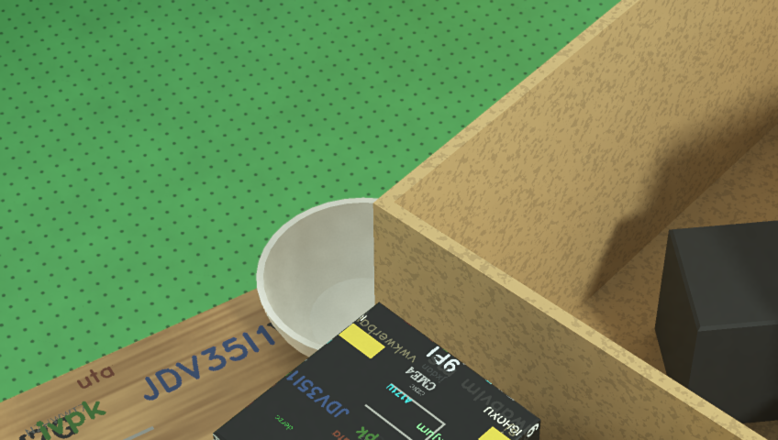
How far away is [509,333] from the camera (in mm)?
692

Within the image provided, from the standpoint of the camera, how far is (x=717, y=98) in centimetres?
89.4

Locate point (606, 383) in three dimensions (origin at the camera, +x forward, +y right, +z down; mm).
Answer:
(668, 73, 55)

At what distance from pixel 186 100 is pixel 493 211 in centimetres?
129.7

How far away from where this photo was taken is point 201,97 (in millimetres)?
2042

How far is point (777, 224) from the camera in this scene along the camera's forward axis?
0.834m

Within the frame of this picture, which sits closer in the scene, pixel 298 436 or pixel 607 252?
pixel 298 436

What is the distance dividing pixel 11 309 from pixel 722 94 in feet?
3.558

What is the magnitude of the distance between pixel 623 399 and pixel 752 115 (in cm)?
30.8

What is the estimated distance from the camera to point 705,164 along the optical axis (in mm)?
923

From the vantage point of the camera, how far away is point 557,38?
2102 millimetres

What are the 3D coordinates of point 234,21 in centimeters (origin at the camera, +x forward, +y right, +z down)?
(212.3, -16.5, -21.2)

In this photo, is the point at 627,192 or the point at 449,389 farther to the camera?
the point at 627,192

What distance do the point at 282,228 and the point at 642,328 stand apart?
0.166 metres

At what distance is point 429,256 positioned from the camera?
700mm

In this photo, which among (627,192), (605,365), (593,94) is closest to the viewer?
(605,365)

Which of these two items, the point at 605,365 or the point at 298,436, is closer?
the point at 298,436

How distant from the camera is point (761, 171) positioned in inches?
37.34

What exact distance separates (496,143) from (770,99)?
0.811 feet

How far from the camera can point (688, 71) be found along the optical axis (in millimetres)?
853

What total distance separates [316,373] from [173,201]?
1341mm

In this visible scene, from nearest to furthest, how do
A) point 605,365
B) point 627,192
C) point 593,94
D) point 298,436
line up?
point 298,436 < point 605,365 < point 593,94 < point 627,192

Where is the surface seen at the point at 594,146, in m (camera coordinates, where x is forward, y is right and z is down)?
(0.816, 0.084, -0.030)
